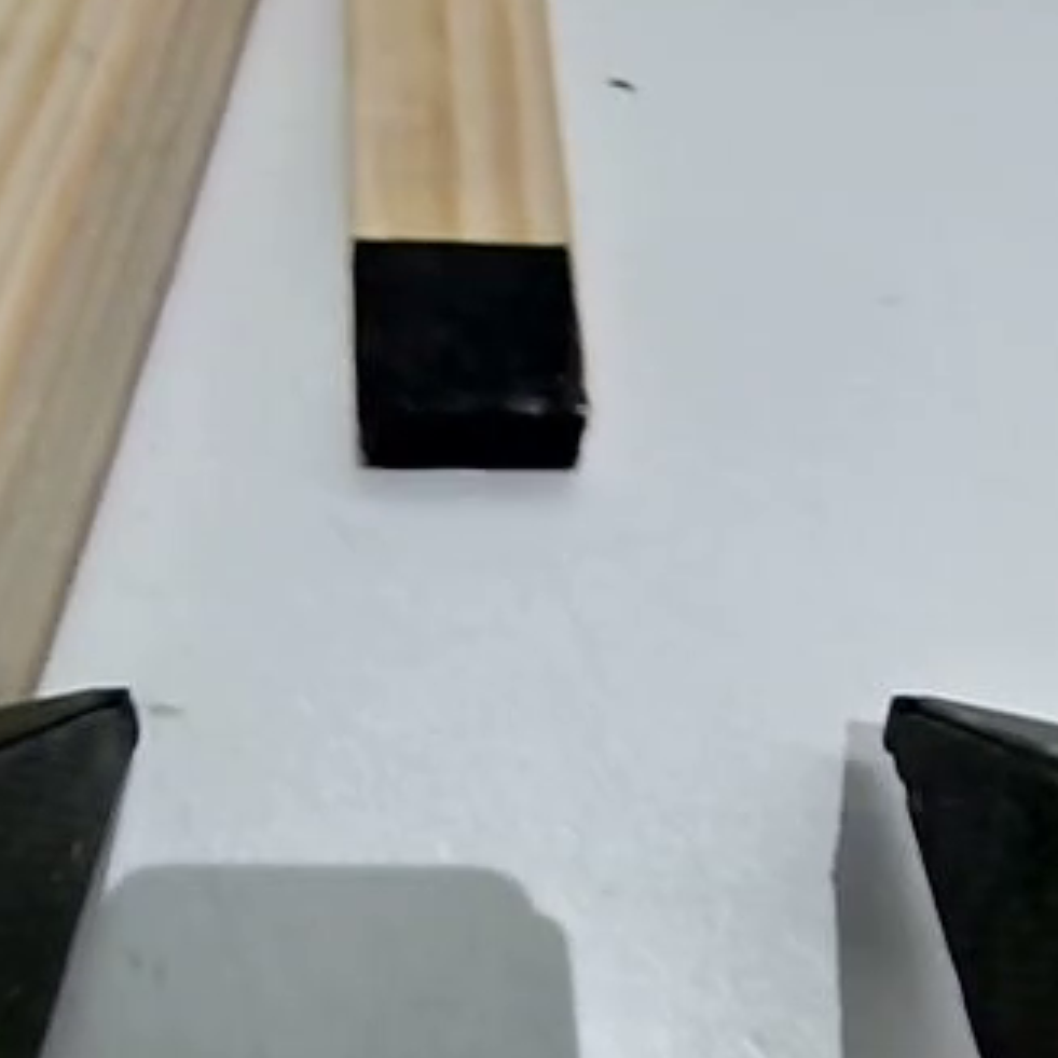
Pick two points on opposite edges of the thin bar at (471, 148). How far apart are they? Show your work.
Physical size ≈ 2.8 cm
Edges: (351, 151), (562, 146)
Size in pixels = √((562 − 351)² + (151 − 146)²) = 211 px
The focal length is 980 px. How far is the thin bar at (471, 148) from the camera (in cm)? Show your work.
Distance from the camera = focal length × physical size / size in pixels = 980 × 2.8 / 211 = 13.0 cm
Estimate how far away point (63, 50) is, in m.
0.12
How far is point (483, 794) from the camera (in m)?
0.11
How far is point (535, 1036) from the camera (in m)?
0.10
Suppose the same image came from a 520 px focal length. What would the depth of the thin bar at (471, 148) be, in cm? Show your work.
Distance from the camera = focal length × physical size / size in pixels = 520 × 2.8 / 211 = 6.9 cm
